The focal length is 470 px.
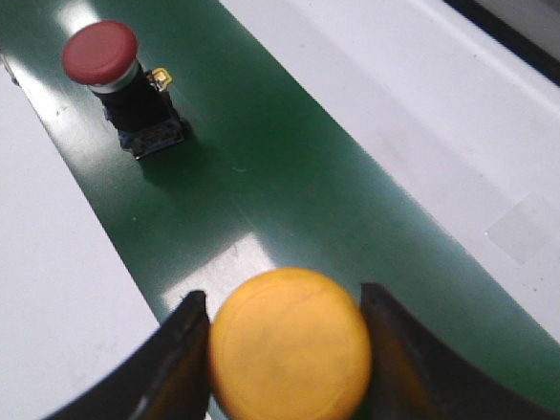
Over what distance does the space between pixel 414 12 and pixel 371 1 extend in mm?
38

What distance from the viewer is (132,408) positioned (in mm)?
68

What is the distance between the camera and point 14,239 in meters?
0.357

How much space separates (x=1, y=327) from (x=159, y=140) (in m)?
0.177

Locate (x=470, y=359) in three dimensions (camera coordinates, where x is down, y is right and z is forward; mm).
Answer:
(67, 86, 215)

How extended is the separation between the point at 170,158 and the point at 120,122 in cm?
3.5

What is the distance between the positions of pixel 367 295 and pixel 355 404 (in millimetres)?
22

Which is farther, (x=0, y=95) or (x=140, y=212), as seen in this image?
(x=0, y=95)

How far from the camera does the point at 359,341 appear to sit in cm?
10.0

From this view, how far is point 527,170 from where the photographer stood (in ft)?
1.051

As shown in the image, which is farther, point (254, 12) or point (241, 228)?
point (254, 12)

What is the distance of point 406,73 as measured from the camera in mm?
367

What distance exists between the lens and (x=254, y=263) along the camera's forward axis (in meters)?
0.248

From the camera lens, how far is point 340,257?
24.3cm

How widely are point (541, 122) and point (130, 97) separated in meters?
0.277

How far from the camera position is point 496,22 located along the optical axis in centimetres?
36.9

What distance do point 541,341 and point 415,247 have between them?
0.221 feet

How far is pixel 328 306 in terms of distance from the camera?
0.105 m

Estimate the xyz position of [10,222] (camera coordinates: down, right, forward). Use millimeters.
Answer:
(9, -206, 363)

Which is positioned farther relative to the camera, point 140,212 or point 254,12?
point 254,12

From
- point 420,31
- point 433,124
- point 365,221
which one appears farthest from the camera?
point 420,31

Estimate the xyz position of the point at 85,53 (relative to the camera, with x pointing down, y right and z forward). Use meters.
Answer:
(-0.076, -0.095, 0.229)

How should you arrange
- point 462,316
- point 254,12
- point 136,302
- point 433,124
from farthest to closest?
1. point 254,12
2. point 433,124
3. point 136,302
4. point 462,316
